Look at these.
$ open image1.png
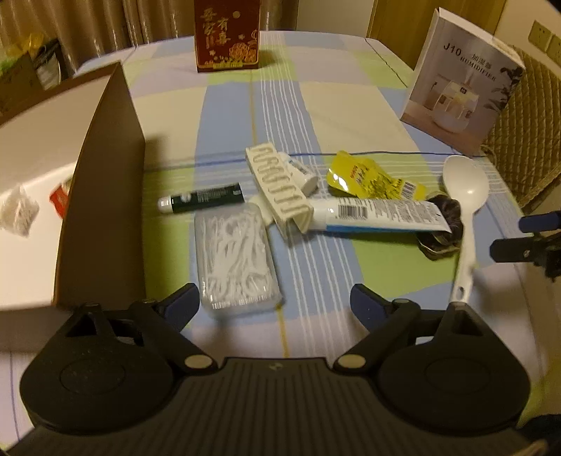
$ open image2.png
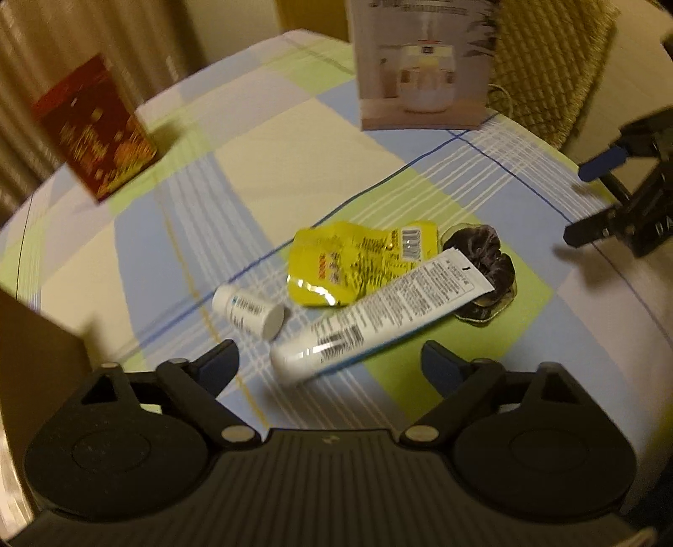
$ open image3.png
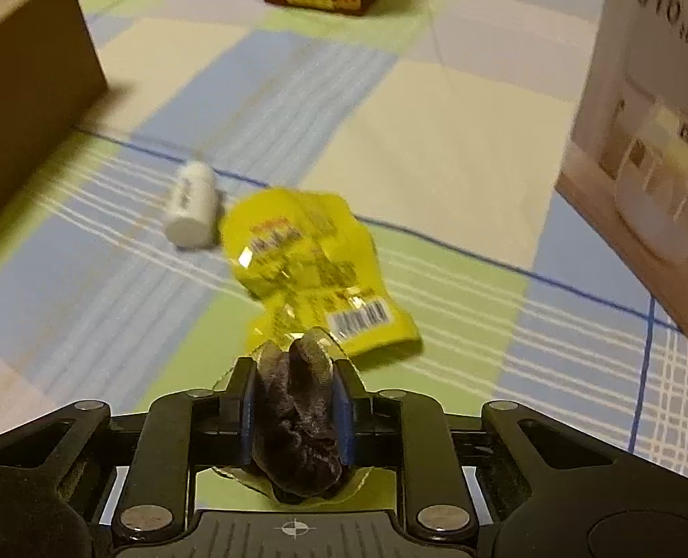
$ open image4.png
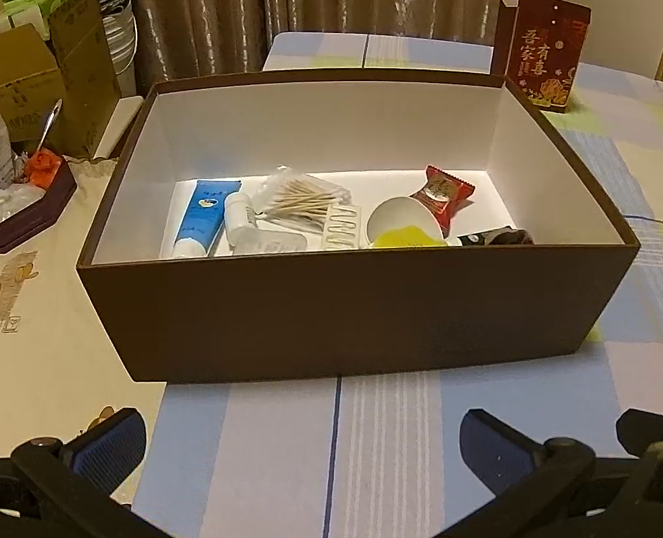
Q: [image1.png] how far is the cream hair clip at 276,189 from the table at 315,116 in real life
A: Roughly 172 mm in a straight line.
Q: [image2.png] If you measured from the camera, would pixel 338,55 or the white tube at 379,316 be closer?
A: Pretty sure it's the white tube at 379,316.
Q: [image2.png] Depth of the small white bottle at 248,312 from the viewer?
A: About 191 mm.
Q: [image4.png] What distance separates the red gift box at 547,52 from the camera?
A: Maybe 542 mm.
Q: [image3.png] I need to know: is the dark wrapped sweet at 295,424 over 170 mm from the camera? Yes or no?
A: no
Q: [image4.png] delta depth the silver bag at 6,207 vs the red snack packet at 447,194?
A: Something like 364 mm.
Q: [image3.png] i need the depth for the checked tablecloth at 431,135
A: The depth is 315 mm.
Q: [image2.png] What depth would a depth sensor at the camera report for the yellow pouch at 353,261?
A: It's 208 mm away.
